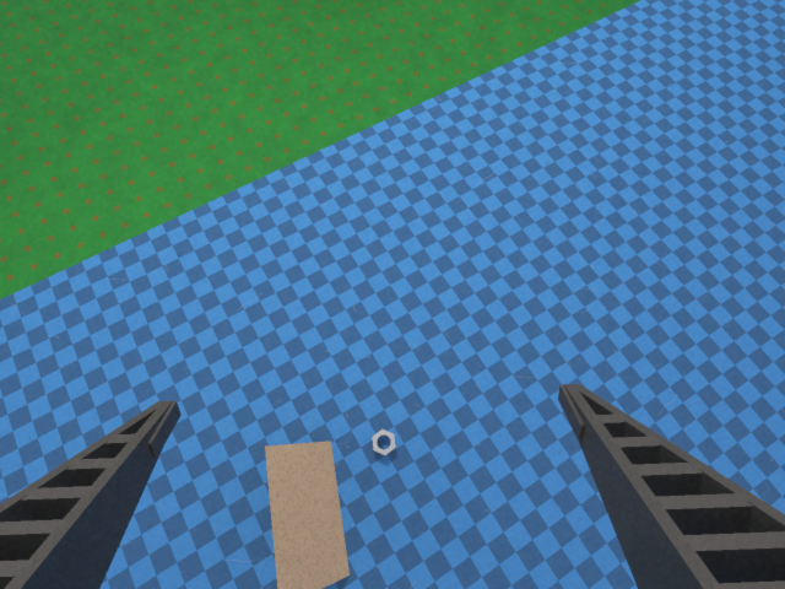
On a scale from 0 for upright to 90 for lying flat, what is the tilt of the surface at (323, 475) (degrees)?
33°

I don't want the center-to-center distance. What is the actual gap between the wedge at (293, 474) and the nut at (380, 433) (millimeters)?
30 mm

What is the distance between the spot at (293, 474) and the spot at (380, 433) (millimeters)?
68 mm

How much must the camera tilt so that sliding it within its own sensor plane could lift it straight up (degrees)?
68°

